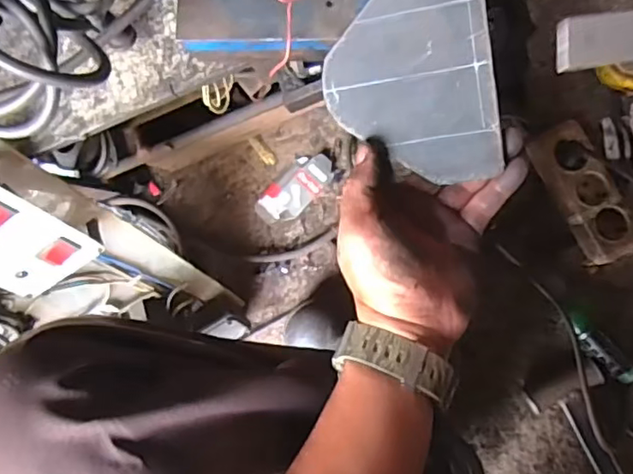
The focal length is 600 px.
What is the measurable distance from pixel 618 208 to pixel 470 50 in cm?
38.8

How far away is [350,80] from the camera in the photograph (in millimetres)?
387

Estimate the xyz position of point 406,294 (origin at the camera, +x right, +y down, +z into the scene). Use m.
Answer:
(0.052, 0.034, 0.352)

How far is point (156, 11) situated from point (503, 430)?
582mm

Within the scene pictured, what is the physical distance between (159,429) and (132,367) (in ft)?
0.116

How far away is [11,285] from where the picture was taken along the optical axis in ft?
1.723

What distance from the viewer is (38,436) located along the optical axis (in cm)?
29.8

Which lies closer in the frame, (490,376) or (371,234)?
(371,234)

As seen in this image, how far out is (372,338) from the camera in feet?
1.172

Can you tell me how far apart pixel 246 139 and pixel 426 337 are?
45.9 centimetres

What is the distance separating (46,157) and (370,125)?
44.1 centimetres

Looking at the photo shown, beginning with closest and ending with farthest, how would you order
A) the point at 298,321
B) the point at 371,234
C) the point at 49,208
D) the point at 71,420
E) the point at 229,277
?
1. the point at 71,420
2. the point at 371,234
3. the point at 49,208
4. the point at 298,321
5. the point at 229,277

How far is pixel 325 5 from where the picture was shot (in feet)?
1.301

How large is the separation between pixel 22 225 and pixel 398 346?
31.6 cm

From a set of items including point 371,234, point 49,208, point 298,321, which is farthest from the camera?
point 298,321

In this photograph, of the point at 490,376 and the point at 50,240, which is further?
the point at 490,376

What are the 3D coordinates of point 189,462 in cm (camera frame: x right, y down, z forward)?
(-6.9, 12.2, 33.0)

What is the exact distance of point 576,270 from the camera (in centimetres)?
70.1

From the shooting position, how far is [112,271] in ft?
2.000

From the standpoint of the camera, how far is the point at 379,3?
37.5 cm

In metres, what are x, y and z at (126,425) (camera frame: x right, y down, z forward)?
(-0.098, 0.097, 0.312)

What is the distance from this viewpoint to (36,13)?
32.4 cm

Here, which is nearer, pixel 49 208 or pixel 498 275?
pixel 49 208
